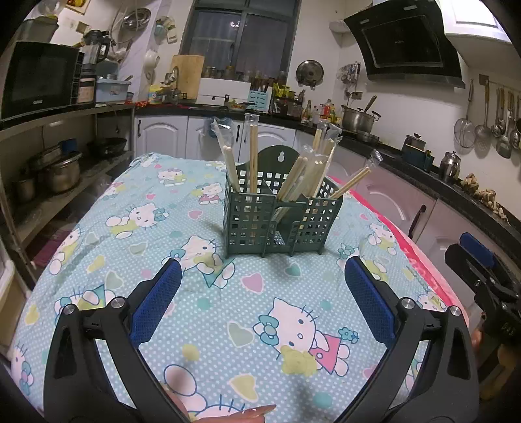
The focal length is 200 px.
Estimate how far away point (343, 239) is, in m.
0.390
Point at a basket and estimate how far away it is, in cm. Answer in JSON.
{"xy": [250, 231], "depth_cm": 29.1}
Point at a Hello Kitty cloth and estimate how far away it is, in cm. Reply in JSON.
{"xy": [250, 331], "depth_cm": 19.2}
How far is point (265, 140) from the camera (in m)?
1.465
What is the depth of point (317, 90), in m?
1.809
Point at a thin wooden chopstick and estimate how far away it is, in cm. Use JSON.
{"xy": [355, 179], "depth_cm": 27.7}
